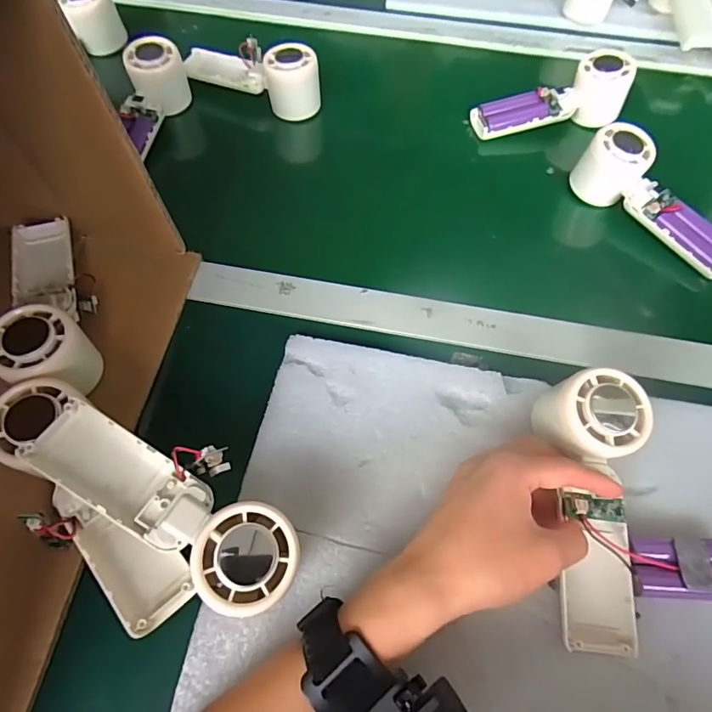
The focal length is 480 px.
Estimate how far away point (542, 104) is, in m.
0.495
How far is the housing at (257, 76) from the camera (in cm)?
52.7
